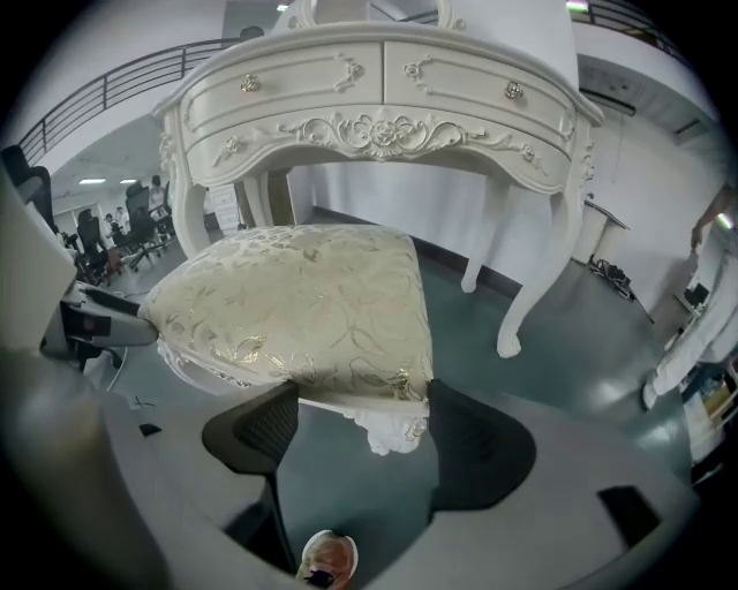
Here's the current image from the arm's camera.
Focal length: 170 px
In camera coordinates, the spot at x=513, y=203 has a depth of 23.3 in.
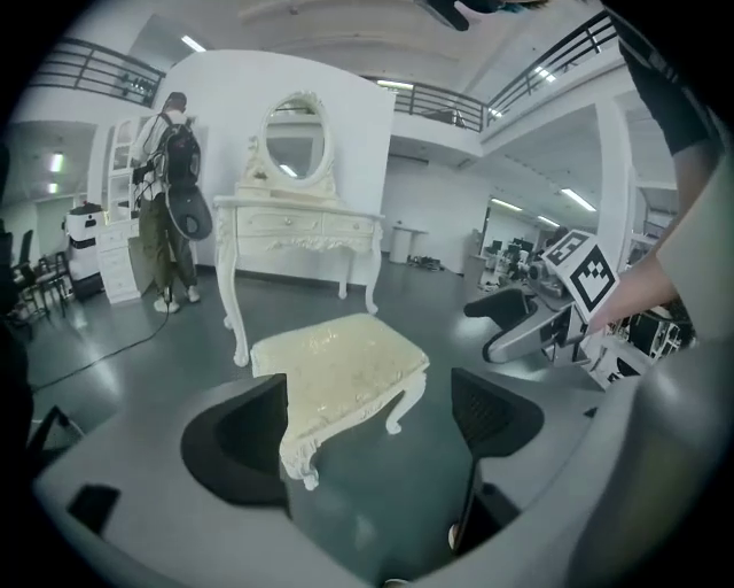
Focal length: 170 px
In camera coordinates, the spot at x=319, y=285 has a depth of 70.6 in.
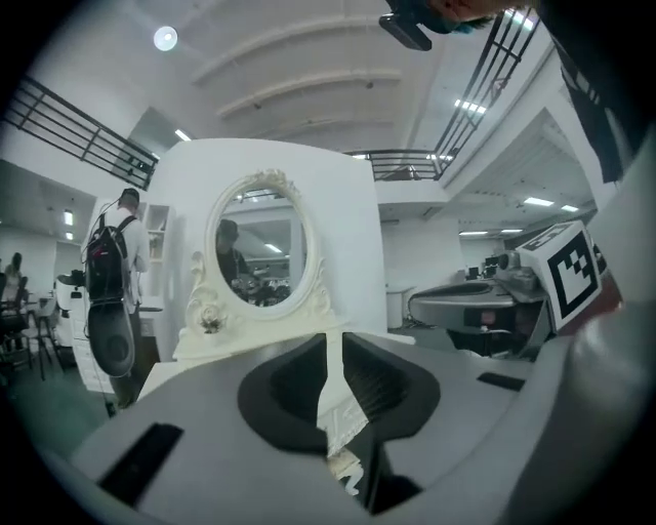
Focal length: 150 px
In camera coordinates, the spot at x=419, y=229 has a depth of 140.9 in.
